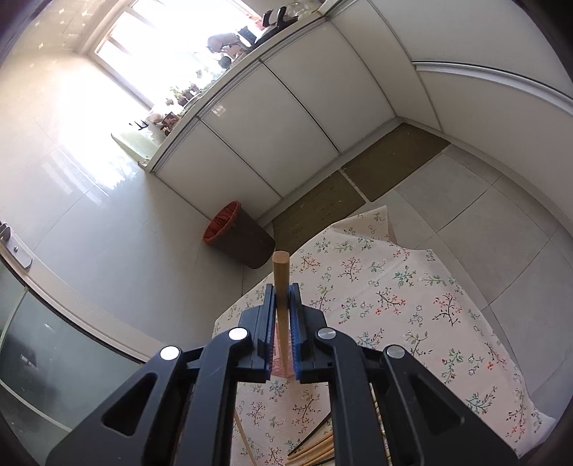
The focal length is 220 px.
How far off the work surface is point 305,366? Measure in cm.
It's 28.7 cm up.
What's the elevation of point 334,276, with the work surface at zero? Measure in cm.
Its height is 0.0 cm.
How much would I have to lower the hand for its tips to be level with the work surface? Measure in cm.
The tips are 26.0 cm up.
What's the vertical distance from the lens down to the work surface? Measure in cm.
It's 34.9 cm up.
